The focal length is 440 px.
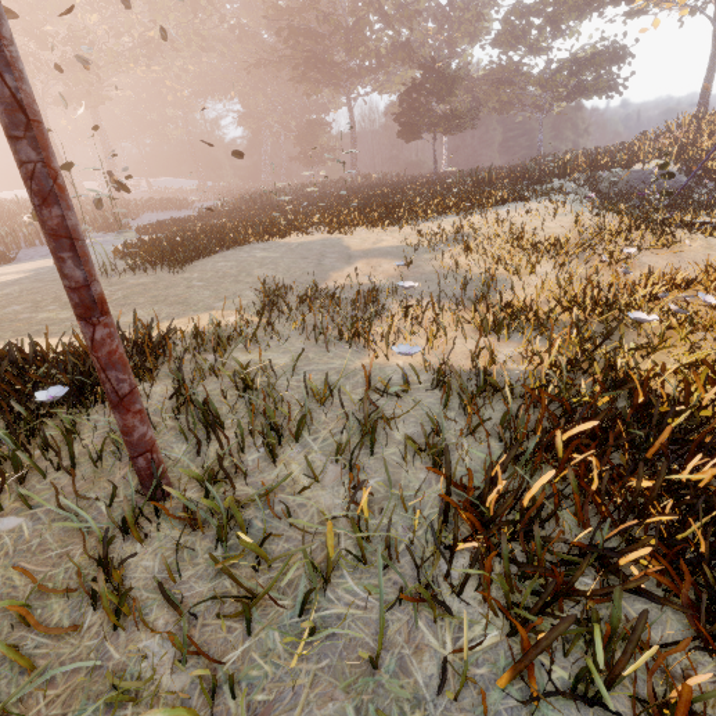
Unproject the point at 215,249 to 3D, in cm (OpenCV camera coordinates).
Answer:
(-370, -283, 1163)

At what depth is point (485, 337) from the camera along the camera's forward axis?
17.0 ft

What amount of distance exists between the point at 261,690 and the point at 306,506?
969 millimetres

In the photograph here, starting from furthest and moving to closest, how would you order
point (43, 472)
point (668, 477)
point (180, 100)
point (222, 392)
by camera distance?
point (180, 100)
point (222, 392)
point (43, 472)
point (668, 477)

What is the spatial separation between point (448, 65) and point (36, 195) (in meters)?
40.4

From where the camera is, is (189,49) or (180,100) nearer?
(189,49)

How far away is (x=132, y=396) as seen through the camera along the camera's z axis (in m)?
2.47

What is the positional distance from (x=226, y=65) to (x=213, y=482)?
238 feet

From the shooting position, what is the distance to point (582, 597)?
2.01m

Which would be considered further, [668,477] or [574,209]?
[574,209]

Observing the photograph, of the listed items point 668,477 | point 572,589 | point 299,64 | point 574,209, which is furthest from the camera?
point 299,64

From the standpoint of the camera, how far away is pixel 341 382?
13.6ft

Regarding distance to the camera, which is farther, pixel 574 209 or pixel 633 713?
pixel 574 209

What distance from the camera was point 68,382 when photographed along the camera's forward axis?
371 centimetres

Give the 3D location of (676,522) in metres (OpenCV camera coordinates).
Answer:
(1.70, 0.87, 2.32)

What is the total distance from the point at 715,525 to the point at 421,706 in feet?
6.12

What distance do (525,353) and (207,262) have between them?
338 inches

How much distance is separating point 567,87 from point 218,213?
40747 mm

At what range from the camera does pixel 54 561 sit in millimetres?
2345

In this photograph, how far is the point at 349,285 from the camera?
8.81 meters

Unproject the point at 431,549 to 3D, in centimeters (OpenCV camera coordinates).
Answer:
(37, 96, 224)

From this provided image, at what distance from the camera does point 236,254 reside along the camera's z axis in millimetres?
11600

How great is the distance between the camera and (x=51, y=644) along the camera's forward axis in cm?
197
